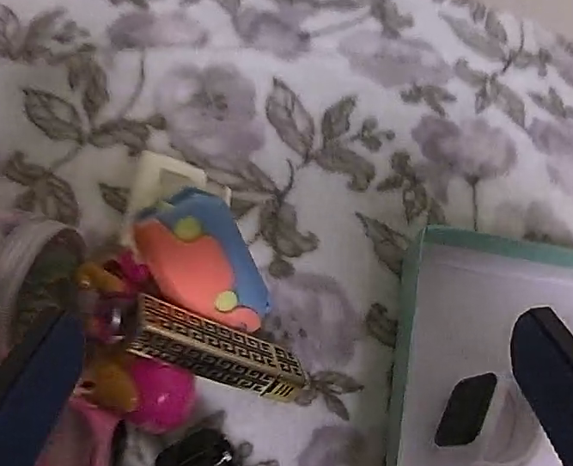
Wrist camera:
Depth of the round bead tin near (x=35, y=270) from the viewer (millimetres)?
about 196 mm
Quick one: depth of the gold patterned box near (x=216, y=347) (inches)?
about 8.2 in
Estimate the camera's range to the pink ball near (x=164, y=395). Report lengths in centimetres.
about 20.2 cm
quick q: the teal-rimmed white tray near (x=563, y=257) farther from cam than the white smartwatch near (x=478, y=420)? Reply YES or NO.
YES
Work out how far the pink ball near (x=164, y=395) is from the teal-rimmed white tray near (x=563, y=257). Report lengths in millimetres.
about 216 mm
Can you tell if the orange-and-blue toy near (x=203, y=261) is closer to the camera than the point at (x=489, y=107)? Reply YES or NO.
YES
